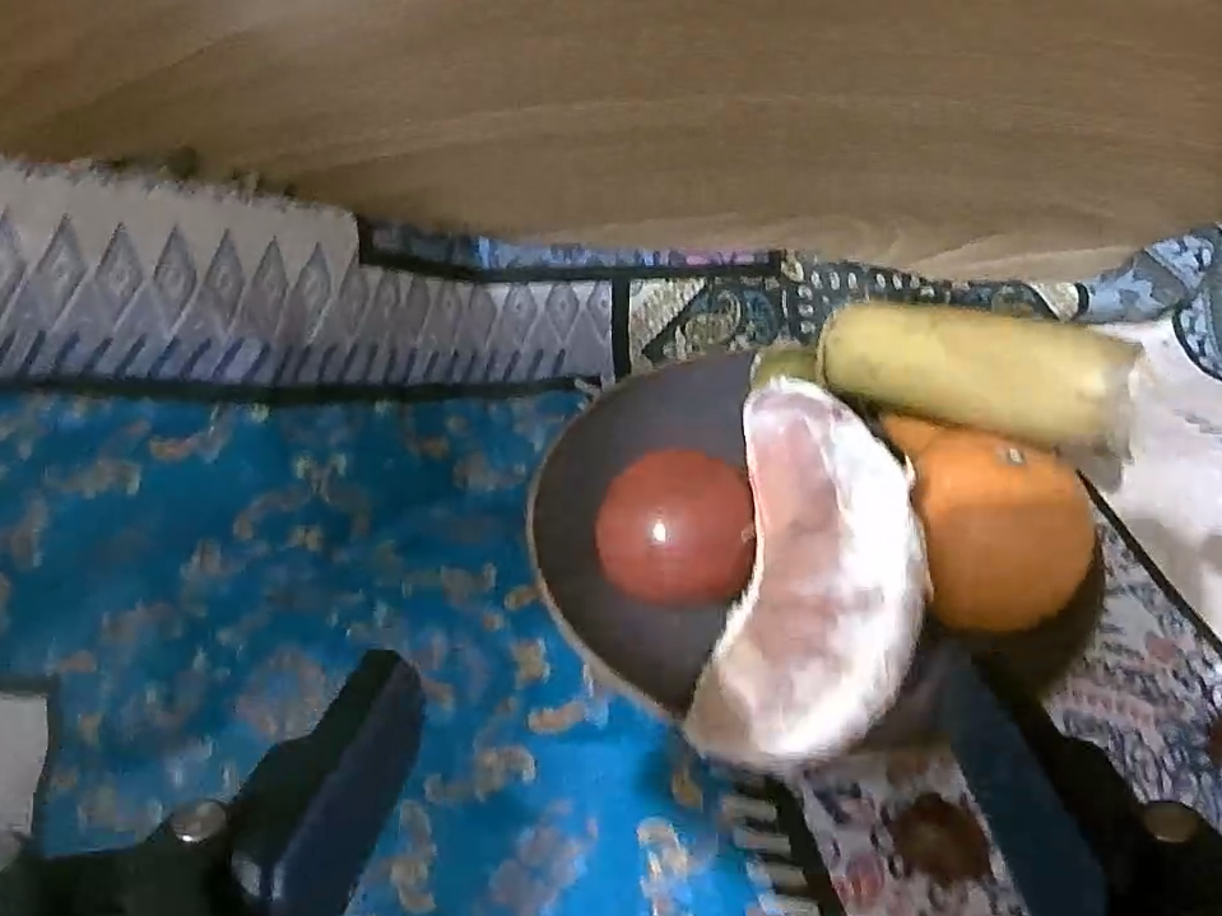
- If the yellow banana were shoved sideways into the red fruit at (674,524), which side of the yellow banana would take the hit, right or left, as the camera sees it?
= left
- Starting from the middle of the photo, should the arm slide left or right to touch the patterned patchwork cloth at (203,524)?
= left
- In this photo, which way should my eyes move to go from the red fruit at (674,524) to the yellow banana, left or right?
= right
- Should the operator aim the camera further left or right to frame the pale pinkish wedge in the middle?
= right
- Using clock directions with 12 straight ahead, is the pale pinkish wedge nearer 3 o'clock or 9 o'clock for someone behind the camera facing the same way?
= 3 o'clock
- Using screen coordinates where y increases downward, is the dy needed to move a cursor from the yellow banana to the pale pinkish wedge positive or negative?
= positive
